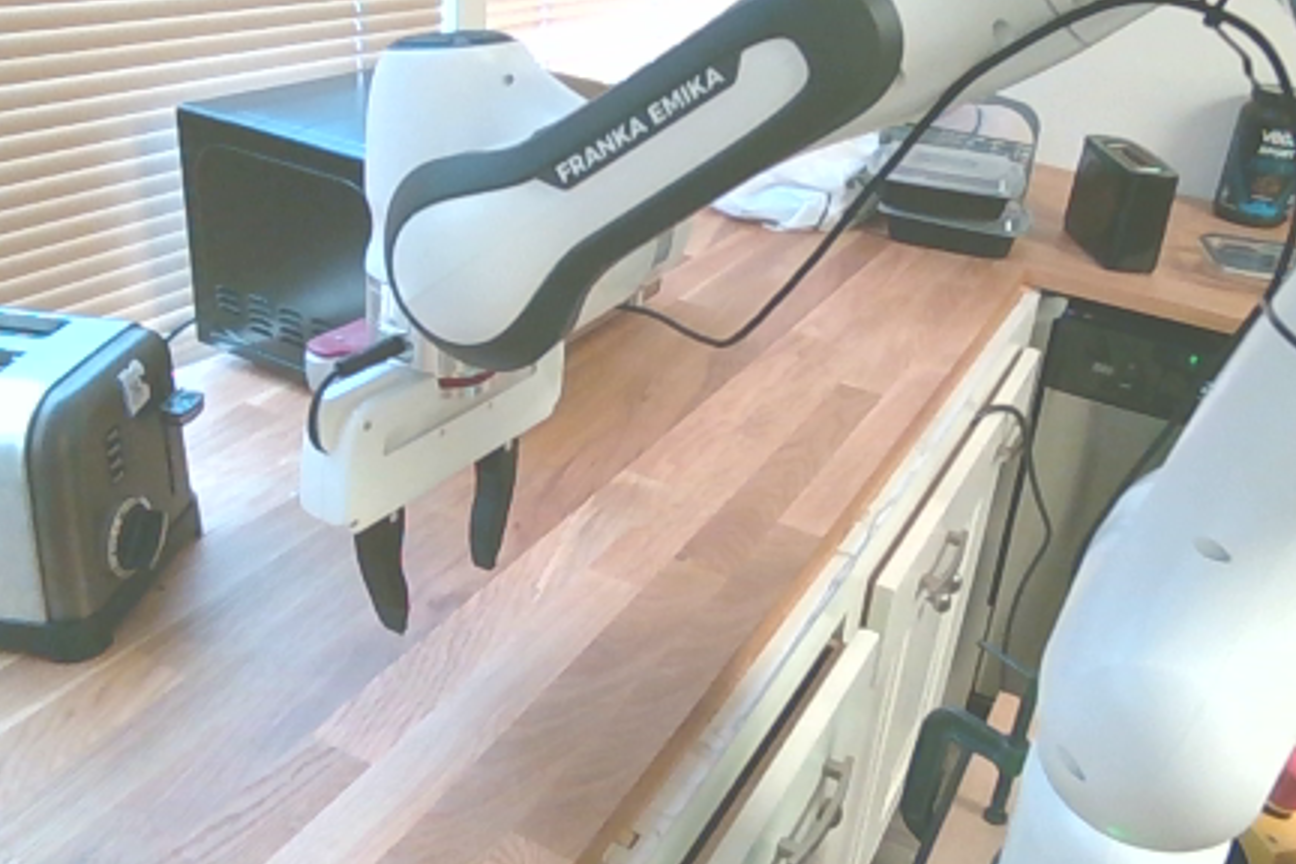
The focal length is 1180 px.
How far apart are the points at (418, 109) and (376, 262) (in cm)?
9.3
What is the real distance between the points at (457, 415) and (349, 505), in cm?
9.0
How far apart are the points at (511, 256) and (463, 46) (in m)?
0.15
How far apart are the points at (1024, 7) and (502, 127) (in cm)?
27.1
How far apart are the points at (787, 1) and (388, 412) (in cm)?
31.6
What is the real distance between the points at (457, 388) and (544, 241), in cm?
19.6
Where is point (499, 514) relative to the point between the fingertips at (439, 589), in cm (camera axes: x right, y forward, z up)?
3.6, 1.6, 4.7
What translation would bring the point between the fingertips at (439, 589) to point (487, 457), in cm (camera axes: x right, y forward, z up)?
3.1, -0.3, 8.5
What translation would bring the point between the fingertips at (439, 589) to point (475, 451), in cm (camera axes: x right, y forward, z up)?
3.2, -4.4, 9.1
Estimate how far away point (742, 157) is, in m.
0.47
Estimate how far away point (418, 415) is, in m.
0.66
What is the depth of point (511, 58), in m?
0.60
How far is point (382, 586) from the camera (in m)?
0.71
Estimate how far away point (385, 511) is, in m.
0.67
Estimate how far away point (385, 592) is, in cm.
70.8
